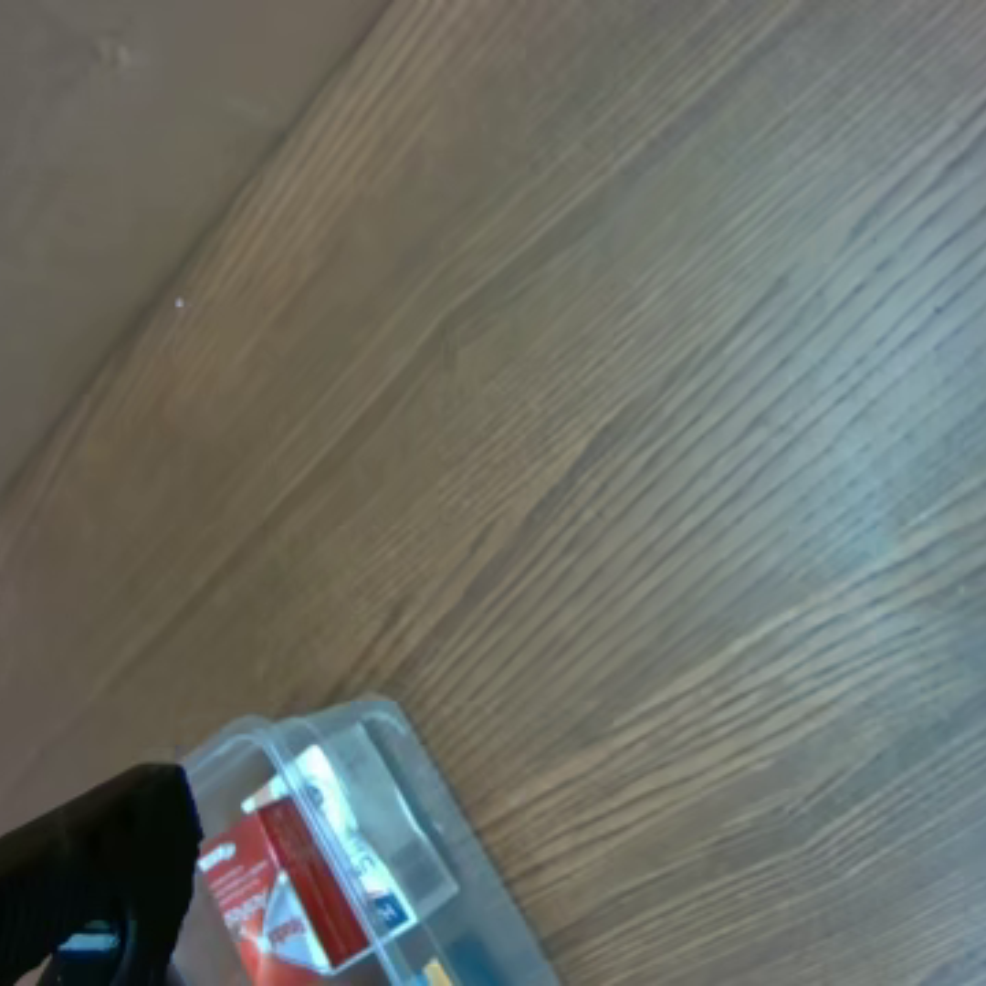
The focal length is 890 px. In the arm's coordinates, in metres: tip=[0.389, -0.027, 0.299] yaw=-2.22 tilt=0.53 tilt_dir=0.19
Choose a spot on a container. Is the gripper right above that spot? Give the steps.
Container: pixel (349, 891)
Spot straight below the gripper: (903, 520)
Error right in the image ≈ -0.237 m
Error up in the image ≈ -0.182 m
Image right, in the arm's axes = (cos(yaw), sin(yaw)) = (cos(-2.22), sin(-2.22)) = (-0.605, -0.797)
Image up, in the arm's axes = (-sin(yaw), cos(yaw)) = (0.797, -0.605)
Move = error right * image right + error up * image up = -0.237 * (-0.605, -0.797) + (-0.182) * (0.797, -0.605) = (-0.002, 0.299) m
New position = tip + move = (0.389, -0.027) + (-0.002, 0.299) = (0.387, 0.272) m
Distance to move = sqrt((-0.002)^2 + 0.299^2) = 0.299 m
Lined up (within 0.02 m)? 0.299 >= 0.02, so no
